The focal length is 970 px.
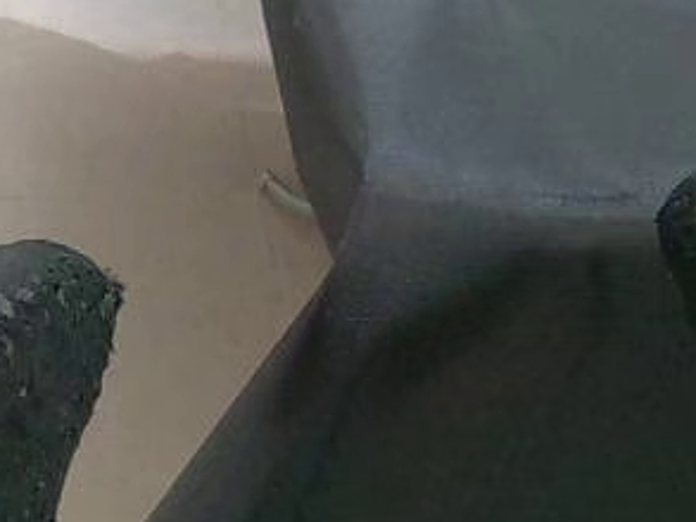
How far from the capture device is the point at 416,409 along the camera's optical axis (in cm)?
15.6

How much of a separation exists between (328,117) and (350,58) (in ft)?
0.043

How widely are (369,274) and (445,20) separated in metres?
0.060

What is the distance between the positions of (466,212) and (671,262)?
43mm

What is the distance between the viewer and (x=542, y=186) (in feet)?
0.493

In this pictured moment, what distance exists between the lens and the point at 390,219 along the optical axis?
0.143m

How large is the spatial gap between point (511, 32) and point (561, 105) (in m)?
0.022

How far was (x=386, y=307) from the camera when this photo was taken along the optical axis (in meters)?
0.145

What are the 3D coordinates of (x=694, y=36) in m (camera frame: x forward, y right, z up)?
(0.193, 0.071, 0.046)

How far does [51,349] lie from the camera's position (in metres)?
0.087

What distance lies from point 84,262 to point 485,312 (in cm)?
7.0

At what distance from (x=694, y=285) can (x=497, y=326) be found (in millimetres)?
54

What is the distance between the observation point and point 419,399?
0.508 ft

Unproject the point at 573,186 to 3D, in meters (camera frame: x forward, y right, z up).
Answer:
(0.152, 0.036, 0.012)

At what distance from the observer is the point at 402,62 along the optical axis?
16.6 centimetres

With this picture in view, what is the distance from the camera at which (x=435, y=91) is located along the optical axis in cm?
16.2

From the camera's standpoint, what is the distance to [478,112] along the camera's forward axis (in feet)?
0.526

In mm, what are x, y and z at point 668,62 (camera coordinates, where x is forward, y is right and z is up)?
(184, 63, 39)
